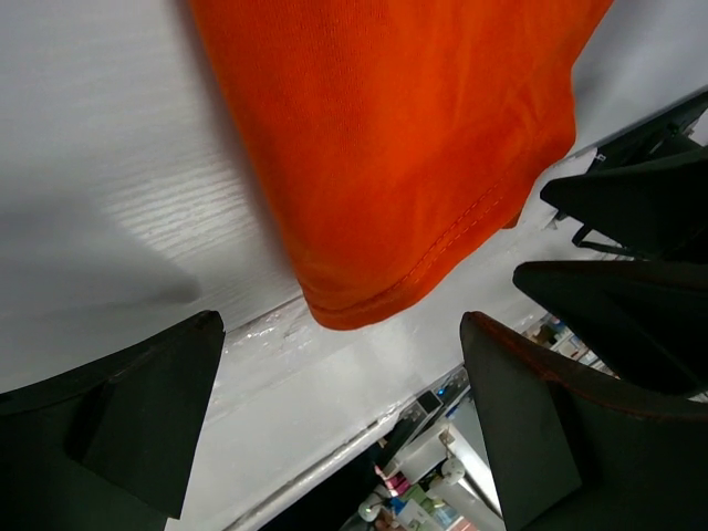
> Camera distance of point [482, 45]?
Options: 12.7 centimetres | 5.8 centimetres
12.7 centimetres
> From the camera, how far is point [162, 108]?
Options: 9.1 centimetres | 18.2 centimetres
9.1 centimetres
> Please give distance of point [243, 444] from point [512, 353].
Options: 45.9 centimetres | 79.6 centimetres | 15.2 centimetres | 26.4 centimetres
26.4 centimetres
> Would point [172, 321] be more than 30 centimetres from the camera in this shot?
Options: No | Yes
No
